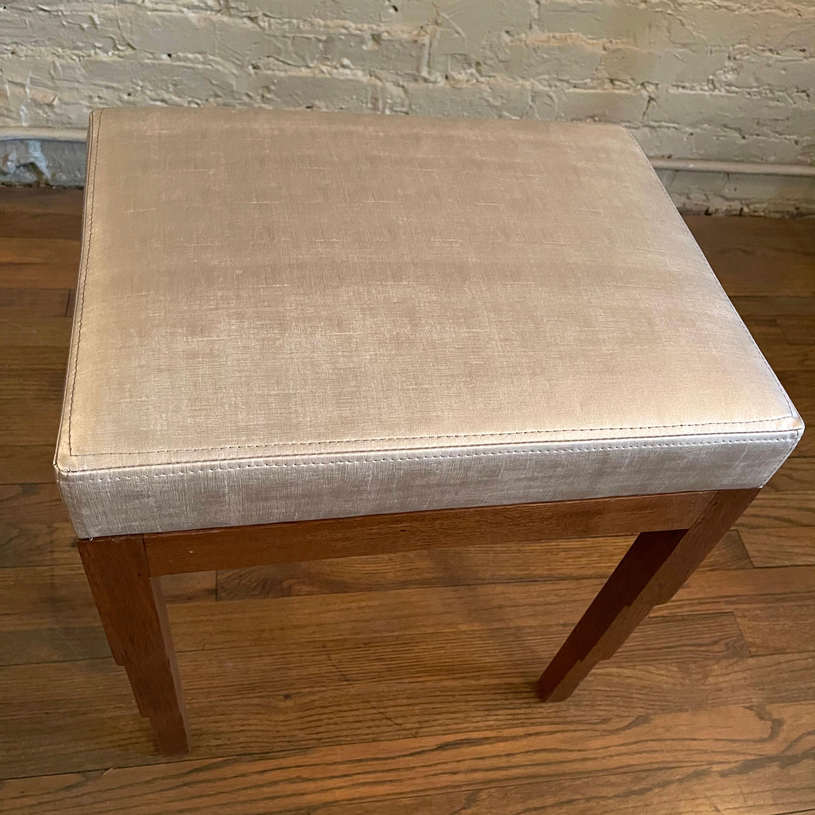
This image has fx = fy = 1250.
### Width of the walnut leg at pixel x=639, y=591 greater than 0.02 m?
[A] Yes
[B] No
A

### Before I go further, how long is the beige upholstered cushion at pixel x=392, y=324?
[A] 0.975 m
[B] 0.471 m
B

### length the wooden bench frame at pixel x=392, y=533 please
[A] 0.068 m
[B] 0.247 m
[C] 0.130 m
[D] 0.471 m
D

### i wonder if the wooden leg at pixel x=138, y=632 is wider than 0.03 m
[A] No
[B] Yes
B

